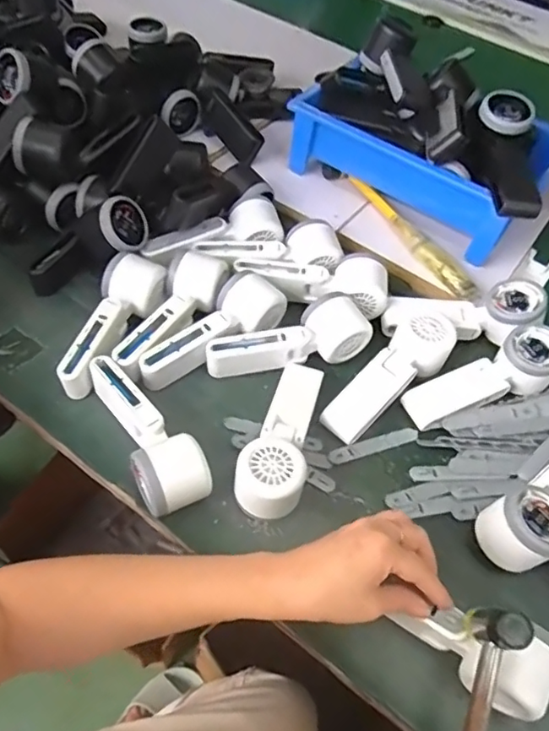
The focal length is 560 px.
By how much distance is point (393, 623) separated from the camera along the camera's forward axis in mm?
436

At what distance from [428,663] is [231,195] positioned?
1.720 feet

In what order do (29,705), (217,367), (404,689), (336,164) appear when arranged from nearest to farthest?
1. (404,689)
2. (217,367)
3. (336,164)
4. (29,705)

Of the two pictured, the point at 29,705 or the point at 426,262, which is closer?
the point at 426,262

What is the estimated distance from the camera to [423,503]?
51.1 cm

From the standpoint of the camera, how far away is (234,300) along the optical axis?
1.914 ft

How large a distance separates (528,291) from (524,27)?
841 mm

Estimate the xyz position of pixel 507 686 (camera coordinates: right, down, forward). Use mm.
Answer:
(157, 217, 375)

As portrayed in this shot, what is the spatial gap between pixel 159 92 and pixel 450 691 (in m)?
0.734

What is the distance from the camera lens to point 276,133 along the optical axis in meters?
0.825

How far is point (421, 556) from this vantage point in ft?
1.328

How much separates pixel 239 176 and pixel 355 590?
1.726 feet

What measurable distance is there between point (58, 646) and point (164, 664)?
79.5 centimetres

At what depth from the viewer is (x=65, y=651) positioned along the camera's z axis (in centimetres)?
36.0

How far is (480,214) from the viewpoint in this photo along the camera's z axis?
664 mm

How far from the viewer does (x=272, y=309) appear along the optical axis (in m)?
0.589

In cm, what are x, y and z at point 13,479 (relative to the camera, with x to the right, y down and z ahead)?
(-60.1, 26.4, 125.7)

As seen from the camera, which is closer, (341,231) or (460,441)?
(460,441)

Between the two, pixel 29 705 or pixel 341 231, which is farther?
pixel 29 705

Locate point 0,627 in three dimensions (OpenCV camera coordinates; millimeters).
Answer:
(-174, 167, 340)

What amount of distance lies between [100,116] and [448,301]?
18.18 inches

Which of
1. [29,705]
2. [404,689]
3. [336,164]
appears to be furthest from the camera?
[29,705]

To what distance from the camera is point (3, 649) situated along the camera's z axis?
0.343 meters
